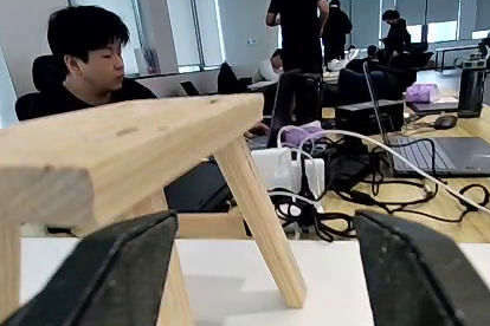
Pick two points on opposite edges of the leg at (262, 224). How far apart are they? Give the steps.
Actual size ≈ 2.7 cm
Opposite edges: (251, 230), (277, 219)
Size in the image = √((277 − 251)² + (230 − 219)²) = 28 px
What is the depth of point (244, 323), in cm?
37.8
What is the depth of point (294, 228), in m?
0.563
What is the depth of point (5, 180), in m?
0.129
